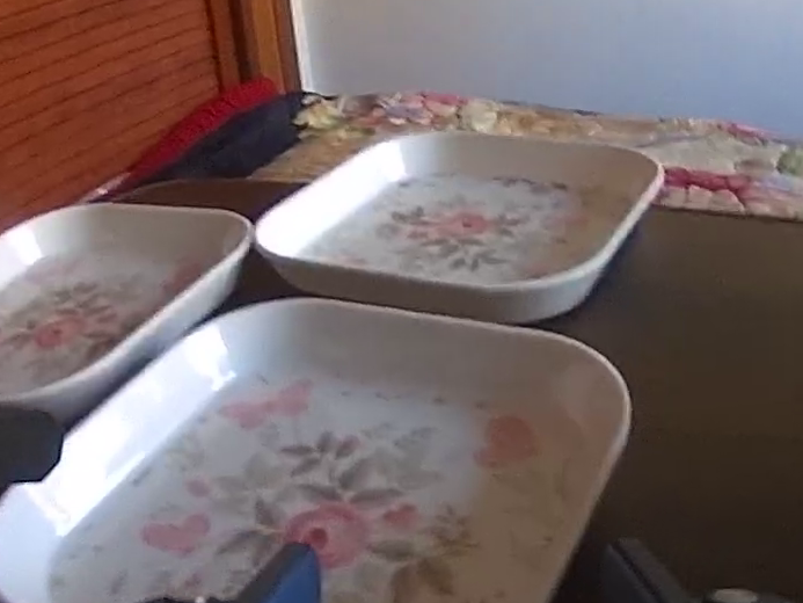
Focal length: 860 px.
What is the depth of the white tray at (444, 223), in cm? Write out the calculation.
Physical size ≈ 14.7 cm
Opposite edges: (268, 211), (623, 238)
Size in the image = √((623 − 268)² + (238 − 211)²) = 356 px
Depth = focal length × physical size / size in the image = 860 × 14.7 / 356 = 35.5 cm
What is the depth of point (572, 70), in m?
2.045
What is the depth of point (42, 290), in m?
0.361
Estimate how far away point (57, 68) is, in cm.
93.7
